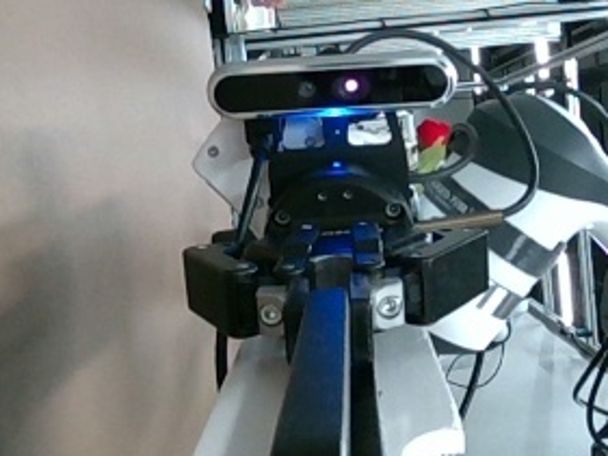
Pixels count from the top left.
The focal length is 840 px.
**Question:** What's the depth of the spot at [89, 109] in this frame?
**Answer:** 25.0 inches

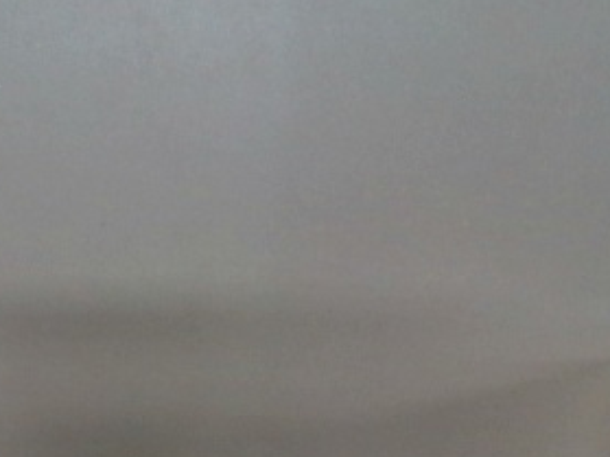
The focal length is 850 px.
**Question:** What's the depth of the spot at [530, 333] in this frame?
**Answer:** 23.2 inches

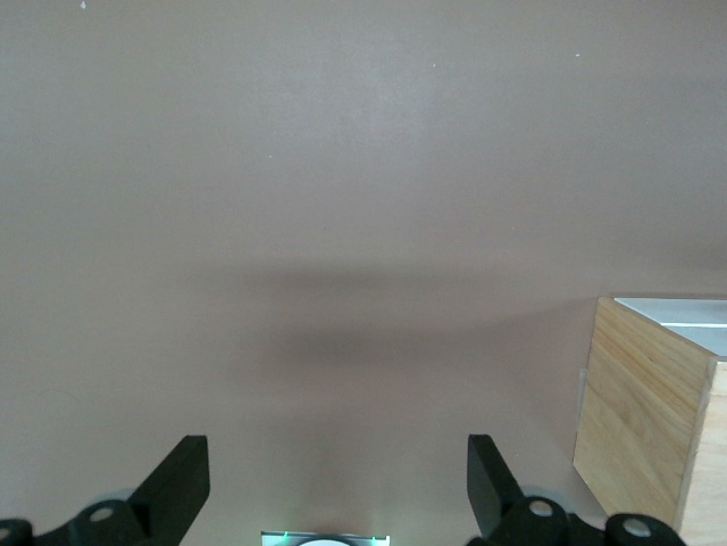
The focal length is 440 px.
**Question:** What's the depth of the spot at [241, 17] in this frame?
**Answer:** 19.2 inches

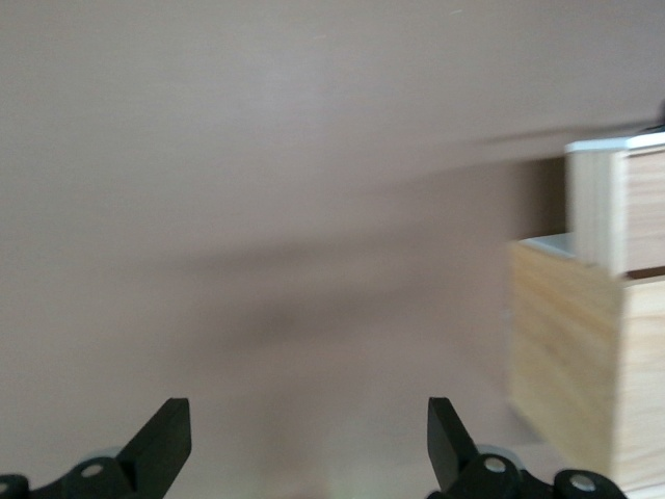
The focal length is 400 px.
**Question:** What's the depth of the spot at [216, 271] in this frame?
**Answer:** 20.1 inches

